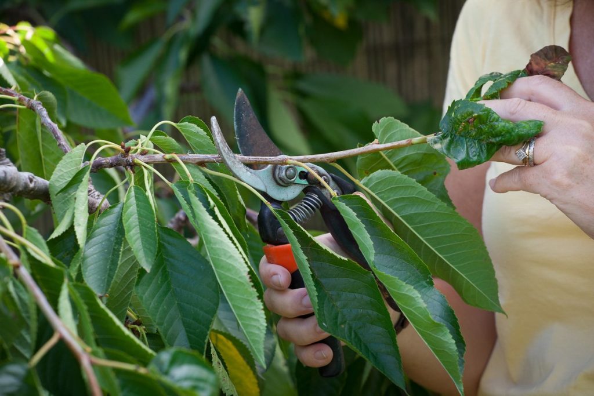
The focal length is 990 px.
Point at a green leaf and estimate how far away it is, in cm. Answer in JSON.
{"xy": [228, 272], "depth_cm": 60.2}
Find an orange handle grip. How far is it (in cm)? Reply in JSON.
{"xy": [281, 255], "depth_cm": 71.8}
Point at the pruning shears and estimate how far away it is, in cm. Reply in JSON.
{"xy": [287, 191], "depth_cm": 72.8}
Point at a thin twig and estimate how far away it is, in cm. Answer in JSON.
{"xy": [252, 158], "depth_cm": 68.4}
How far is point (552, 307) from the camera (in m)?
0.873
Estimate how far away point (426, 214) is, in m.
0.710
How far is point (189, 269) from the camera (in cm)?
63.4
